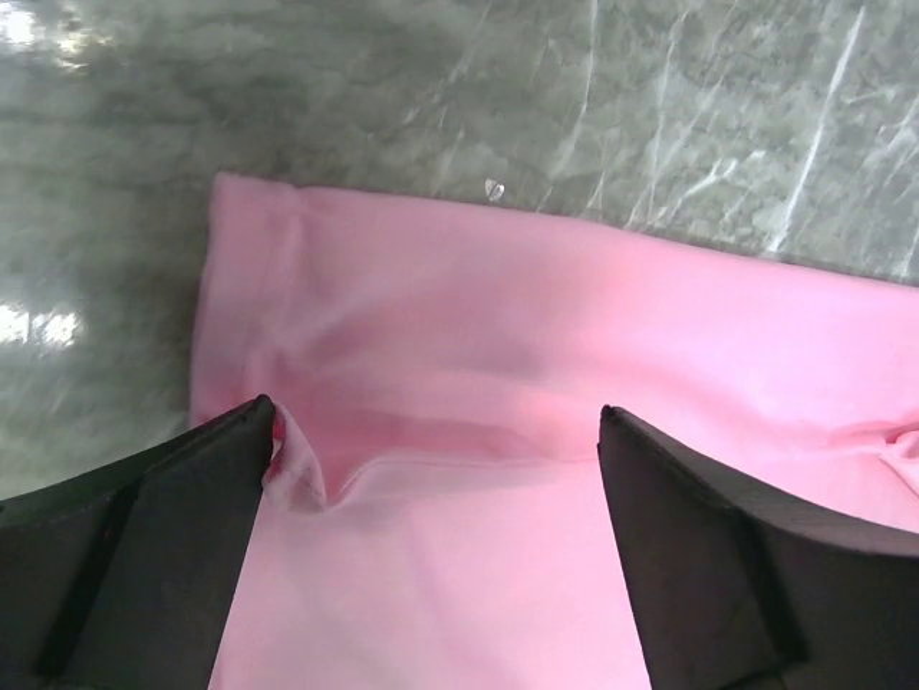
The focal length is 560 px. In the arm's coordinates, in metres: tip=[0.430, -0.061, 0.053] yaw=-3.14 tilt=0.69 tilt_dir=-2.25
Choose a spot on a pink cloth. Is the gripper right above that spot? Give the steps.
Pink cloth: at (441, 345)
Spot straight below the gripper: (379, 359)
Error right in the picture: about 0.023 m
Error up in the picture: about 0.001 m
Picture right, in the arm's axes = (cos(yaw), sin(yaw)) = (cos(-3.14), sin(-3.14)) = (-1.000, -0.002)
Picture up, in the arm's axes = (-sin(yaw), cos(yaw)) = (0.002, -1.000)
Move = error right * picture right + error up * picture up = 0.023 * (-1.000, -0.002) + 0.001 * (0.002, -1.000) = (-0.023, -0.001) m
New position = tip + move = (0.430, -0.061) + (-0.023, -0.001) = (0.407, -0.062) m
Length of the move = sqrt((-0.023)^2 + (-0.001)^2) = 0.023 m
Lined up (within 0.02 m)? 0.023 >= 0.02, so no
